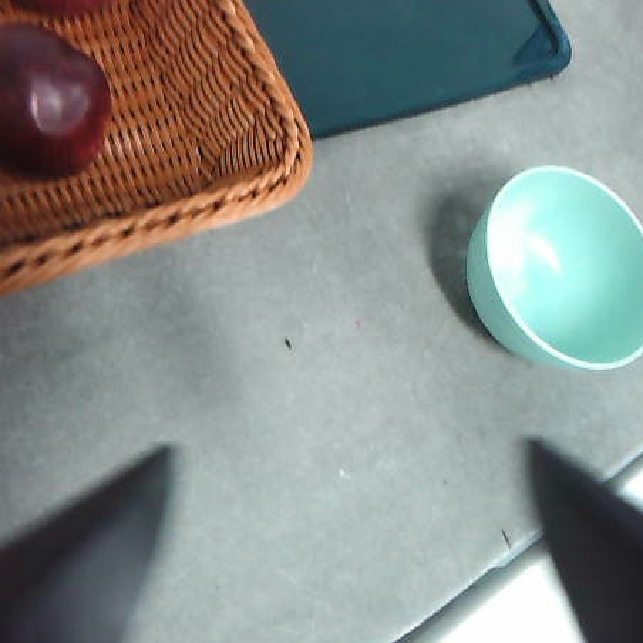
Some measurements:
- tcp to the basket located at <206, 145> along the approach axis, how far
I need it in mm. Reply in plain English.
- Projected onto the approach axis, the distance from the fingertips to the basket located at <206, 145> comes to 242 mm.
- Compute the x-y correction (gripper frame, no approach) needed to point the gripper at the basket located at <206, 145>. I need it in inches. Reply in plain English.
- Aligning the claw with the basket located at <206, 145> in the gripper's own frame takes 3.0 in to the left and 1.2 in up.
